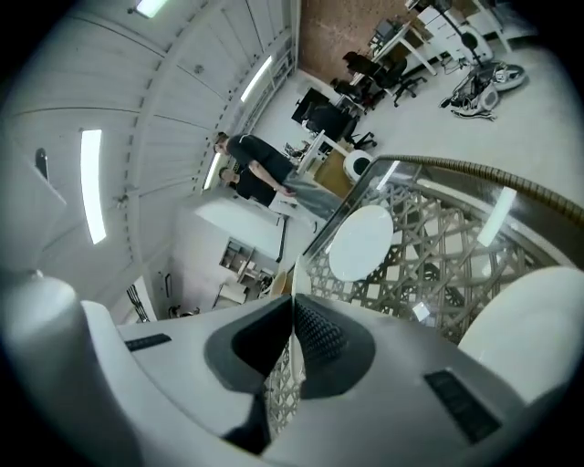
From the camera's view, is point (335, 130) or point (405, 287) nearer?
point (405, 287)

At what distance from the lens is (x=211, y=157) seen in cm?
291.6

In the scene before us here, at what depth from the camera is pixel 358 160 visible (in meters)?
1.200

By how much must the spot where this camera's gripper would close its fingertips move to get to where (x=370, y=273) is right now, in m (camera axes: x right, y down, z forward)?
(0.130, 0.020, 0.097)

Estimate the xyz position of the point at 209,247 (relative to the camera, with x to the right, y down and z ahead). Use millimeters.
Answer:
(-2166, 477, 3133)

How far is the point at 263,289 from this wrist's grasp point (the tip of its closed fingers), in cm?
315.0

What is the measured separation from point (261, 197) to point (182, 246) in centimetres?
302.9

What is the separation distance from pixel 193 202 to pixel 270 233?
7.329ft

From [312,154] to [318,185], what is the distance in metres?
0.378

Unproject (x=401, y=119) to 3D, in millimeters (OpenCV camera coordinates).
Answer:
(1448, -1508, 1305)

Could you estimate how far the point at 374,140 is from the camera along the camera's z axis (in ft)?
5.794

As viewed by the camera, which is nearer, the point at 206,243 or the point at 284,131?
the point at 206,243

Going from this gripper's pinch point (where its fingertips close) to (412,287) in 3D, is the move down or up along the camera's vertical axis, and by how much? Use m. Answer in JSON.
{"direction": "down", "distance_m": 0.021}

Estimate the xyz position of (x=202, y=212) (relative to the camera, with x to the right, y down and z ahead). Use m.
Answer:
(-2.259, -0.404, 2.960)

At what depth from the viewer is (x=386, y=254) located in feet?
0.629

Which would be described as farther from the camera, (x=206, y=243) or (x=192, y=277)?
(x=192, y=277)

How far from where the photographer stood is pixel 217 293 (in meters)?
3.893

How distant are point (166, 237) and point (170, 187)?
1.439 m

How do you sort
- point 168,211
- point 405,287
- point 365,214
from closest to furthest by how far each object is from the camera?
point 405,287
point 365,214
point 168,211

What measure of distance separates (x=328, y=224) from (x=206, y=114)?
333.9 cm

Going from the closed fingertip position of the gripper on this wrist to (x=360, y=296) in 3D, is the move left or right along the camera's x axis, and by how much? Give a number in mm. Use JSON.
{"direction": "right", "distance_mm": 114}

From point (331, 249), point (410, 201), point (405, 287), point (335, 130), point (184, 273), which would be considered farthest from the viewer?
point (184, 273)

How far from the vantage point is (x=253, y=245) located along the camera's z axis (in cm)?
310.6

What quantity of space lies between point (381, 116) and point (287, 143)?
1.880 meters

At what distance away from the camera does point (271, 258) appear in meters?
3.264

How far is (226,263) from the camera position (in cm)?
328.4

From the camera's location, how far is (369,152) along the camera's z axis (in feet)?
5.825
